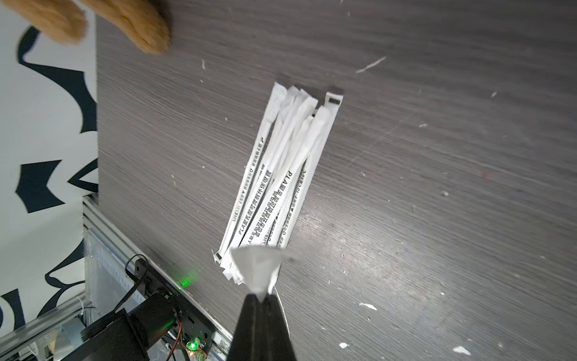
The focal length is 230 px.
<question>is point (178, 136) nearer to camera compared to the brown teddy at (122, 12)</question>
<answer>nope</answer>
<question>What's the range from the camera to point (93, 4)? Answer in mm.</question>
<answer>208 mm</answer>
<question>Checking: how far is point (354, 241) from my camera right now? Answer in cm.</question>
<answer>23.1 cm</answer>
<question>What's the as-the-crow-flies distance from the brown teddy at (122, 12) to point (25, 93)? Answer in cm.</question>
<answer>27.7 cm</answer>
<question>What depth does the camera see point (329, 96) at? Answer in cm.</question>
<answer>20.6 cm</answer>
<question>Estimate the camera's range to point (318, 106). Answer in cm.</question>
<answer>21.5 cm</answer>
